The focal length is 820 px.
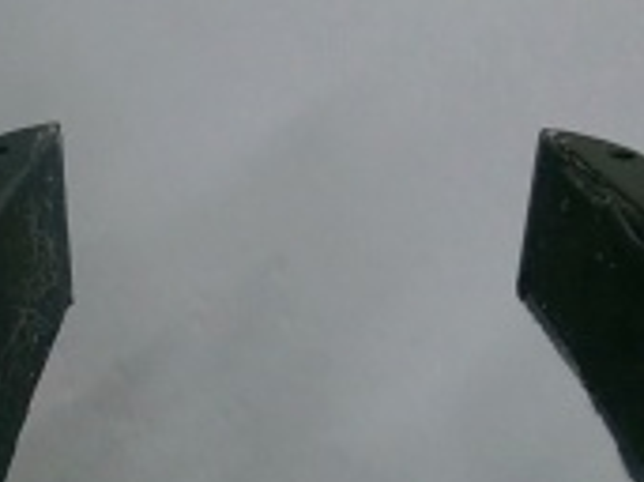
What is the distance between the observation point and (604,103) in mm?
192

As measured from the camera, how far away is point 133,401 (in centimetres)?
14.7

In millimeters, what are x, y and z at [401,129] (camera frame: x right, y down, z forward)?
(17, -24, 179)

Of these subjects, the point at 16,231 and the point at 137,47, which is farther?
the point at 137,47

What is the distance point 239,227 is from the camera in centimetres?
16.3

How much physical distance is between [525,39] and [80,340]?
0.121m

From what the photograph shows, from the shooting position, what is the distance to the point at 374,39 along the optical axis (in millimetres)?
185

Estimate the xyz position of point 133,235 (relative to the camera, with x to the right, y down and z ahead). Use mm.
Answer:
(-37, -1, 158)

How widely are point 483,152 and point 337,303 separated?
0.160 feet

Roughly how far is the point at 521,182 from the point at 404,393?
5.4cm

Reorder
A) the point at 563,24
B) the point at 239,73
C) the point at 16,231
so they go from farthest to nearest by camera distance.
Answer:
1. the point at 563,24
2. the point at 239,73
3. the point at 16,231

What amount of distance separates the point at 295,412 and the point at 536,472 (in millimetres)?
46

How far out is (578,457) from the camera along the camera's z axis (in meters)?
0.161

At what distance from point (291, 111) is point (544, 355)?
71 millimetres

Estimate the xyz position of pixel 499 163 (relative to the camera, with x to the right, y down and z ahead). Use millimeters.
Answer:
(38, -17, 180)

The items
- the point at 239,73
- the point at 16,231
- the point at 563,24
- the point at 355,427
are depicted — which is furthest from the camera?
the point at 563,24

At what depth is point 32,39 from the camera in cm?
16.8

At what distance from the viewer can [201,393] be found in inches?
5.90

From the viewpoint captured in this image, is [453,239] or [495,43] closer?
[453,239]

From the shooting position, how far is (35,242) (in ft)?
0.312

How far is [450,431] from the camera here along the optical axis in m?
0.157

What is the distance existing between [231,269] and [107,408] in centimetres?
3.5

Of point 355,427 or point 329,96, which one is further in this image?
point 329,96
